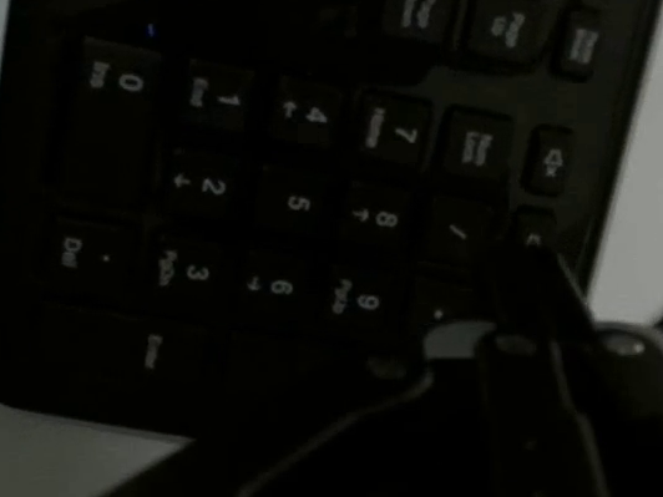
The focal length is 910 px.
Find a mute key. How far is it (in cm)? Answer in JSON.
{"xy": [550, 161], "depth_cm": 20.4}
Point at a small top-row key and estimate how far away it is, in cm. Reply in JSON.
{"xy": [532, 226], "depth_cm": 20.6}
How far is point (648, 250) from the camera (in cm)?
24.1
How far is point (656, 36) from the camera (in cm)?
22.8
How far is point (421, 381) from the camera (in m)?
0.125
